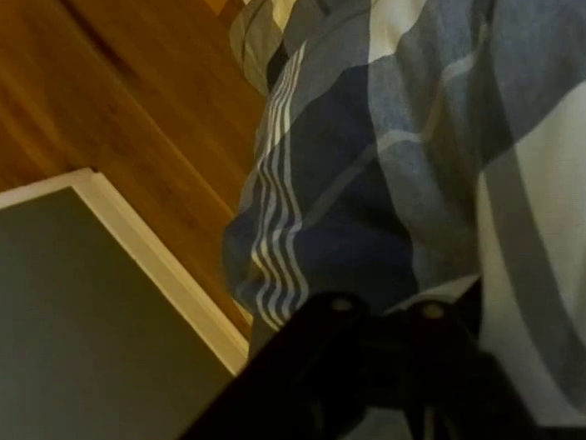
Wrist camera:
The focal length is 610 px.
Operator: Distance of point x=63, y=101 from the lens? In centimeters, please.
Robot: roughly 197.6 cm
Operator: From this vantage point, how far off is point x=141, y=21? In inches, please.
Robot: roughly 66.5 in
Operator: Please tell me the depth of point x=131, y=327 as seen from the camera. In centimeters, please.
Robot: roughly 169.1 cm
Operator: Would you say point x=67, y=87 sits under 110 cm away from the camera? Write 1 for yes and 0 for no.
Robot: 0
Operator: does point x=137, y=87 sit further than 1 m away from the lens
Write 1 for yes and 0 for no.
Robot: 1
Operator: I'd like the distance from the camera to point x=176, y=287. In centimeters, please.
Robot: roughly 187.7 cm
